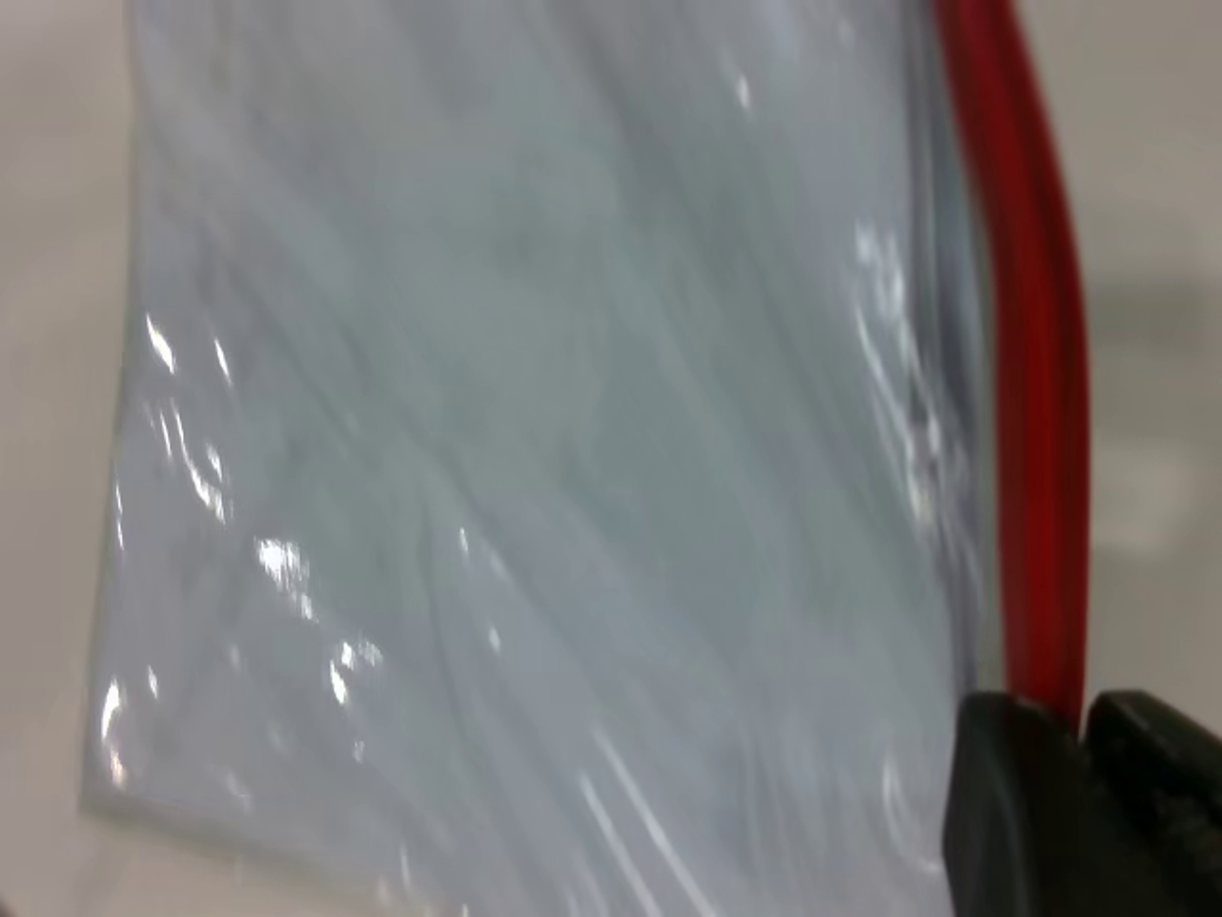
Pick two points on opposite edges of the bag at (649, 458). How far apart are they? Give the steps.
Actual span ~ 19.4 cm
Edge pixels: (115, 458), (988, 458)
Span in the image = 988 - 115 = 873 px
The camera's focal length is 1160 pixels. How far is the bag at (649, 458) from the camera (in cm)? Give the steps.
Depth = focal length * actual span / span in the image = 1160 * 19.4 / 873 = 25.8 cm
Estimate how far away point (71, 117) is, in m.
0.273
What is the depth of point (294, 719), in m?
0.266
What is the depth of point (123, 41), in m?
0.268
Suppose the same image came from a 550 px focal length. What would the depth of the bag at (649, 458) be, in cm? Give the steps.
Depth = focal length * actual span / span in the image = 550 * 19.4 / 873 = 12.2 cm
